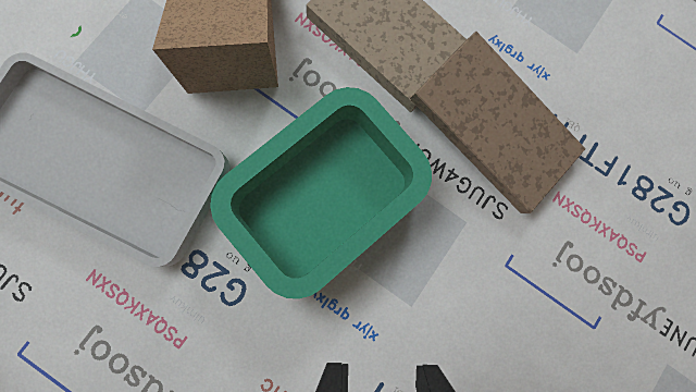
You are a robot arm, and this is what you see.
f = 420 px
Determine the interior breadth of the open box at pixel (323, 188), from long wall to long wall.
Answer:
about 4 cm
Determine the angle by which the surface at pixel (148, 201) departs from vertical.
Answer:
about 90 degrees
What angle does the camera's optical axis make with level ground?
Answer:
about 81 degrees
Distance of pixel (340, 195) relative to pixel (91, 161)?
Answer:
about 11 cm
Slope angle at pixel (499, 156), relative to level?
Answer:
about 9 degrees
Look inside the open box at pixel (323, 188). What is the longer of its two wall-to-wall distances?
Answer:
about 7 cm
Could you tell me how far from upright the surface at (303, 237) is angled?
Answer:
about 90 degrees
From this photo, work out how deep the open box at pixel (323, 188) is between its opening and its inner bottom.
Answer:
about 2 cm
